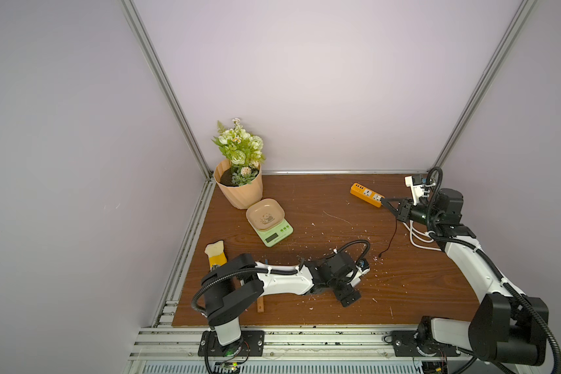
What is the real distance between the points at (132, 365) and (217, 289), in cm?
55.9
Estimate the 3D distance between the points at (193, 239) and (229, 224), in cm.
15.8
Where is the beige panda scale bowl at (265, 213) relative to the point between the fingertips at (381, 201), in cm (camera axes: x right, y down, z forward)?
-43.0, 6.2, 23.5
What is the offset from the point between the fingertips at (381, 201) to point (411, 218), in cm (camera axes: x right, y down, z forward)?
6.7, 4.9, -7.4
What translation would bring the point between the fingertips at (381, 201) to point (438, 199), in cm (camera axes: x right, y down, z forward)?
11.3, -0.8, -13.5
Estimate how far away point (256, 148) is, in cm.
94.6
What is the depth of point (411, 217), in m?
0.719
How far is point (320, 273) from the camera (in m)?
0.656
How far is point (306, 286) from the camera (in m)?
0.589
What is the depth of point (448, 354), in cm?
72.4
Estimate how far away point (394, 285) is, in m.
0.873
